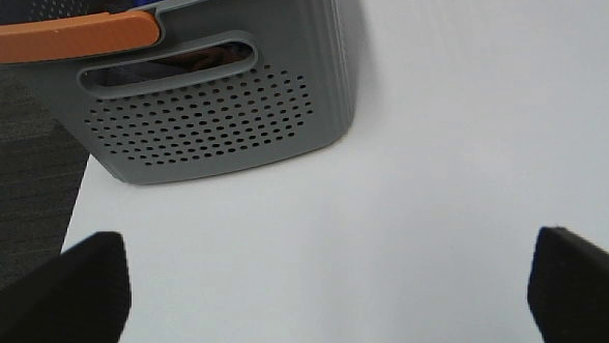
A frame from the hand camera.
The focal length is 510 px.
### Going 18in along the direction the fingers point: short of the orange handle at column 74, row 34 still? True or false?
False.

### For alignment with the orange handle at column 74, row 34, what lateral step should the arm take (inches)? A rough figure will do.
Left: 6in.

